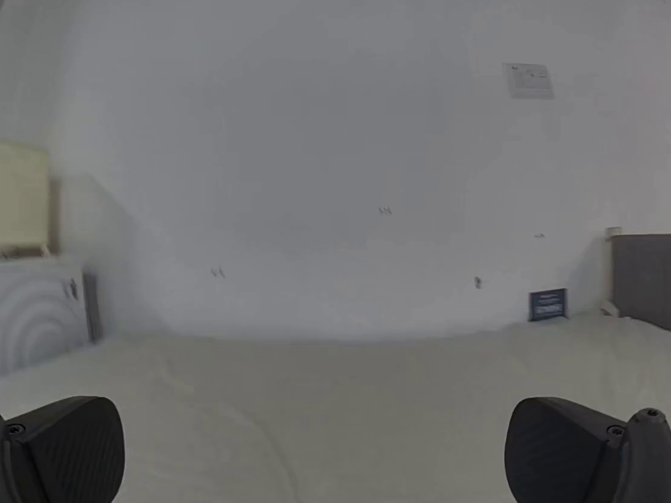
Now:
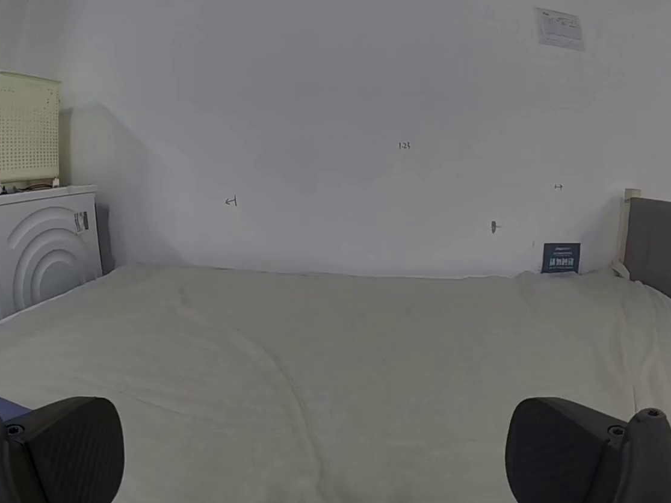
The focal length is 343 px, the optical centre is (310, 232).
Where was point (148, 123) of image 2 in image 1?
[135, 194]
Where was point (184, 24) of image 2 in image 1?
[169, 98]
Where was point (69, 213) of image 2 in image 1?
[58, 282]
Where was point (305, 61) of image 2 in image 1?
[285, 133]
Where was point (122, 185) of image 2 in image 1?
[110, 255]
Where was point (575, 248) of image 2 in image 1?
[561, 293]
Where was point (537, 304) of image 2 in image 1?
[525, 354]
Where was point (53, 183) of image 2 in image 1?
[43, 251]
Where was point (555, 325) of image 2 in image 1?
[543, 373]
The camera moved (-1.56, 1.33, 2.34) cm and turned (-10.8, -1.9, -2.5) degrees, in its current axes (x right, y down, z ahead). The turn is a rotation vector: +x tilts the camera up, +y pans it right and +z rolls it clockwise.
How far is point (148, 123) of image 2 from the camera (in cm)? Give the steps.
In image 1: (135, 194)
Lens distortion: too large to triangulate
Estimated depth ≈ 132.3 cm
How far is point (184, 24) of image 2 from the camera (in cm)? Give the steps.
In image 1: (169, 98)
Lens distortion: too large to triangulate
Estimated depth ≈ 122.6 cm
